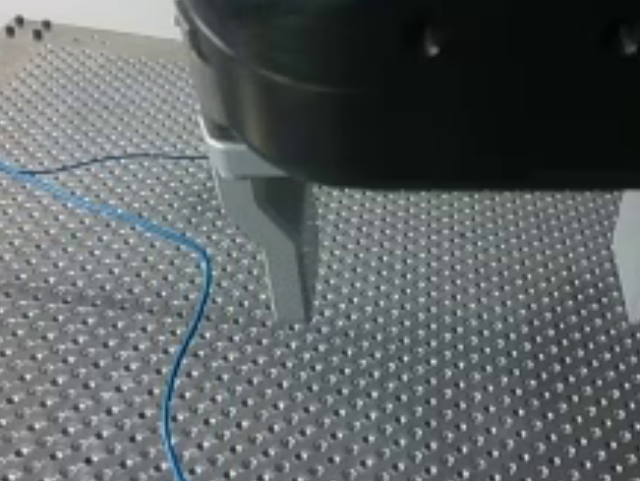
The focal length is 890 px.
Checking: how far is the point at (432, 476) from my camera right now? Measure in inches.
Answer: approx. 21.3 in
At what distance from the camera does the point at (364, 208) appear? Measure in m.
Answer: approx. 0.789 m
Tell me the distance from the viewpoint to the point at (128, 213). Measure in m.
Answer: approx. 0.751 m
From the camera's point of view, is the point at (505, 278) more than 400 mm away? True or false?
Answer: true
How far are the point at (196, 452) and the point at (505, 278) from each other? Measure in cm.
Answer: approx. 30.0 cm
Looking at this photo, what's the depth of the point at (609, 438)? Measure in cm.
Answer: approx. 57.8 cm
